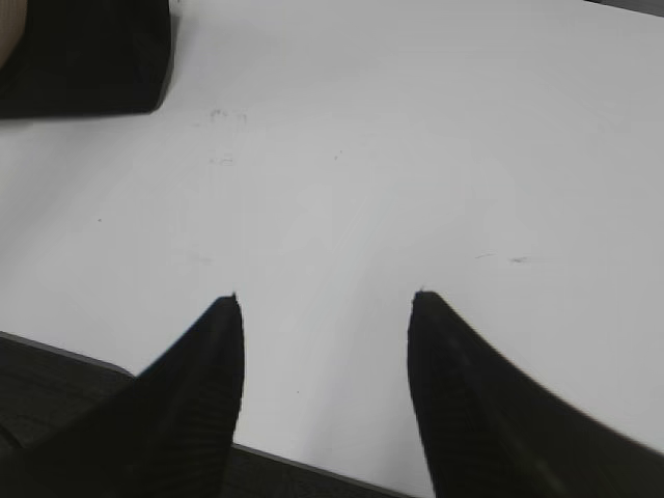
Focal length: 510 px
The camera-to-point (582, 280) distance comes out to 37 centimeters.
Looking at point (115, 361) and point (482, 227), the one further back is point (482, 227).
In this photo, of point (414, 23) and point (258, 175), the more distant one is point (414, 23).
